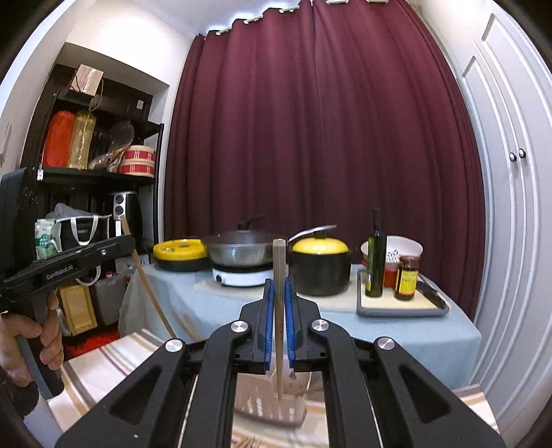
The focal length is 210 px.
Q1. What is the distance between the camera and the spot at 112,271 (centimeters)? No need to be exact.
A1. That's 83 centimeters.

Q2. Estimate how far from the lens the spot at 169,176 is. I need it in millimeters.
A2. Roughly 1177 millimeters from the viewpoint.

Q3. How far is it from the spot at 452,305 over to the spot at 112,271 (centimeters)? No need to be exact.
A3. Close to 148 centimeters.

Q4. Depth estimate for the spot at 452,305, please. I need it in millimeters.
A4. Approximately 486 millimeters.

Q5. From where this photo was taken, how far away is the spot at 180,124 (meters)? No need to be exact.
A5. 1.14 meters, roughly.

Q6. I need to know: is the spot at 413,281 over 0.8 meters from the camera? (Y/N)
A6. N.

